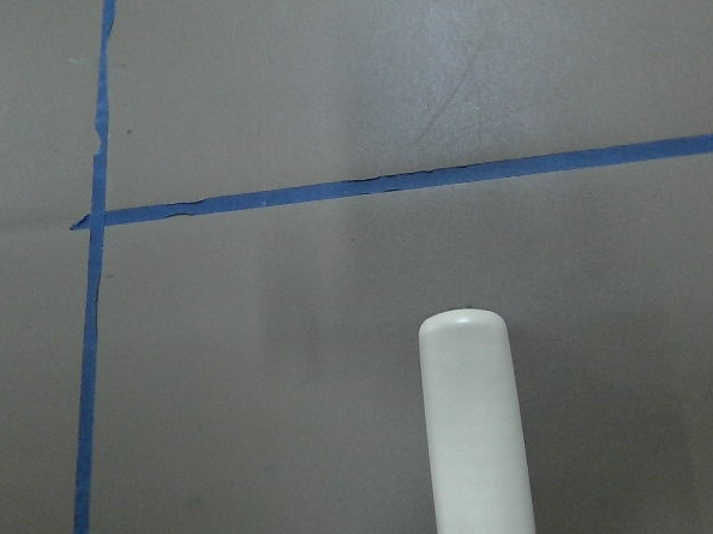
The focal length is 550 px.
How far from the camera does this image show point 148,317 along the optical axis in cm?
33.6

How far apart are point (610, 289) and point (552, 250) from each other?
0.035 metres

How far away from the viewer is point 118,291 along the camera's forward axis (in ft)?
1.128

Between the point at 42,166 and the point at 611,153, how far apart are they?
0.356m

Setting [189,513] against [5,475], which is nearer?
[189,513]

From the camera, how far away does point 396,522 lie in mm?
285

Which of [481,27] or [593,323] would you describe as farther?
[481,27]

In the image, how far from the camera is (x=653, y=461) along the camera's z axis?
10.47 inches

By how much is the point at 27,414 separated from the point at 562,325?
1.046 ft

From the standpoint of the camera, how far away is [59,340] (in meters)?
0.346

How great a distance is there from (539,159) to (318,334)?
0.156 meters

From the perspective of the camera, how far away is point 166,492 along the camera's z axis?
0.314 metres

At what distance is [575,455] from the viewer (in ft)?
0.897

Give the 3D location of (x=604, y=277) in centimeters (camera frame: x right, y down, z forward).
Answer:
(12.8, 0.6, 28.6)

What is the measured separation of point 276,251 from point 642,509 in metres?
0.231

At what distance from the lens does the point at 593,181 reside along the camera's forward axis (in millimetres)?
296

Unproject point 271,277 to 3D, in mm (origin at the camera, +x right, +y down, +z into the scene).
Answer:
(-49, 6, 325)

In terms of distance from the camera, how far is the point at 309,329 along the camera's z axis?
0.314 meters

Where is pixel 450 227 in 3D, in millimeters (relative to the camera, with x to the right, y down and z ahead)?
(52, -22, 308)

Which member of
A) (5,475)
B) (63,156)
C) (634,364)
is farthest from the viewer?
(63,156)

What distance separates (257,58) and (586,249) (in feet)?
0.757

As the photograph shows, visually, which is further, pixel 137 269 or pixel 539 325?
pixel 137 269

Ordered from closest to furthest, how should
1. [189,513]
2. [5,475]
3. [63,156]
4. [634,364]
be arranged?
[634,364]
[189,513]
[5,475]
[63,156]
